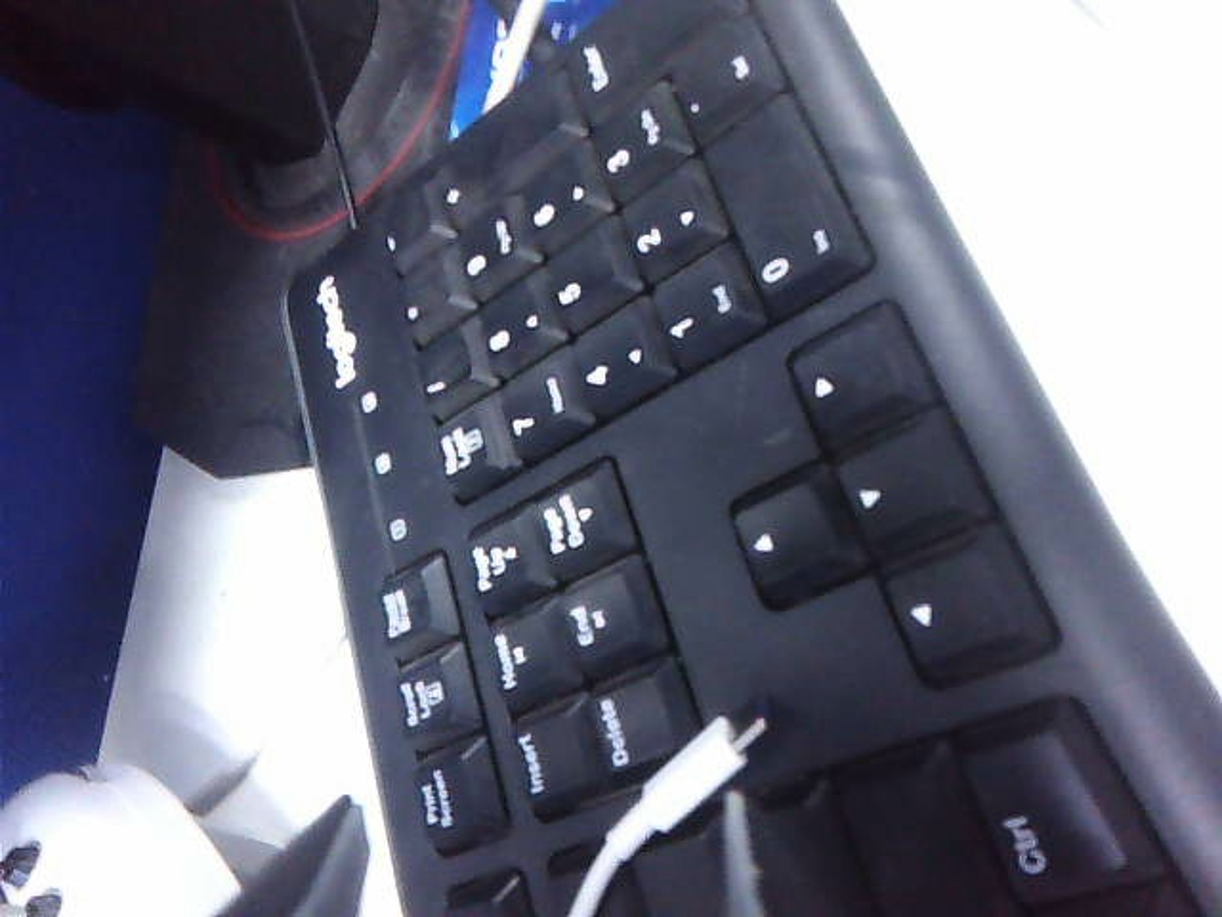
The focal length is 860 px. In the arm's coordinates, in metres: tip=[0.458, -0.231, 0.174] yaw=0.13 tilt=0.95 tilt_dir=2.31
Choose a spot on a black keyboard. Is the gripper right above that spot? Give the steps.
Black keyboard: at (684, 434)
Where the gripper would land: (737, 776)
Gap right in the image ~ -0.012 m
Gap up in the image ~ 0.053 m
Image right, in the arm's axes = (cos(yaw), sin(yaw)) = (cos(0.13), sin(0.13)) = (0.992, 0.130)
Image up, in the arm's axes = (-sin(yaw), cos(yaw)) = (-0.130, 0.992)
Move = gap right * image right + gap up * image up = -0.012 * (0.992, 0.130) + 0.053 * (-0.130, 0.992) = (-0.019, 0.051) m
New position = tip + move = (0.458, -0.231) + (-0.019, 0.051) = (0.439, -0.180) m
Distance to move = sqrt((-0.019)**2 + 0.051**2) = 0.054 m
Lined up (within 0.02 m)? 0.054 >= 0.02, so no
